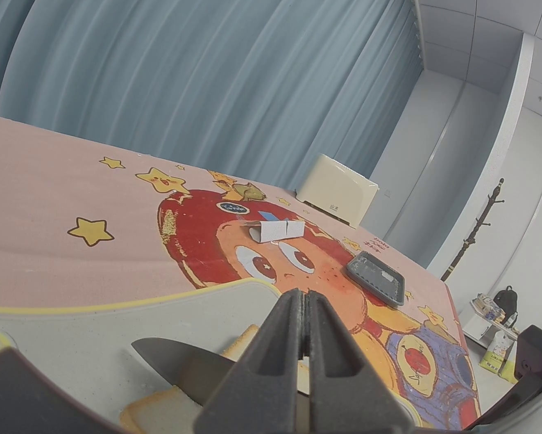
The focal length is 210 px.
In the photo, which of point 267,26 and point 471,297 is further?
point 471,297

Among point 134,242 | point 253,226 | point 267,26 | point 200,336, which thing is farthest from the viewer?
point 267,26

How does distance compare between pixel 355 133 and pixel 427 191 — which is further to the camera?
pixel 427 191

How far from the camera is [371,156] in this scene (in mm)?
2395

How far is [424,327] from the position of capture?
10.23 inches

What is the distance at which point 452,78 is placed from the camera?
190.0 centimetres

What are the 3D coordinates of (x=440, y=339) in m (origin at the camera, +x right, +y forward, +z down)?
(0.245, 0.241, 0.196)

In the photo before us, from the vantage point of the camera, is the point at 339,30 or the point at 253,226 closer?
the point at 253,226

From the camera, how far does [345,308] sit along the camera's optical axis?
23.9 cm

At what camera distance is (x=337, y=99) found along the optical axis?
4.528 ft

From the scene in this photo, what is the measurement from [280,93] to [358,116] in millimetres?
1014

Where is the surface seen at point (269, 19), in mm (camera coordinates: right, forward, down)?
(-33, 724, -889)

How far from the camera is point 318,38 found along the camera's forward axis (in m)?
0.960

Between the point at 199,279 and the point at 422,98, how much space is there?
133.07 inches

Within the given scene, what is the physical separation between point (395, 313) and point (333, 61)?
1.470 m

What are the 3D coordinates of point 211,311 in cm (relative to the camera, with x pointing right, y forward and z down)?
(-4.5, 15.4, 7.1)

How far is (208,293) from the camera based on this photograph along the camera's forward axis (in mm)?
168

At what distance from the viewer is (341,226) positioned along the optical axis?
0.606 metres

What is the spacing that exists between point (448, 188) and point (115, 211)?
3.038 meters

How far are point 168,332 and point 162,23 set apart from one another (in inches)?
34.90

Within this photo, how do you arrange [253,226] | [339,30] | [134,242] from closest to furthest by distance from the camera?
[134,242]
[253,226]
[339,30]

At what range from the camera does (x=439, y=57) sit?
1.728 meters

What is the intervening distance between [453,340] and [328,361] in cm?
38.3
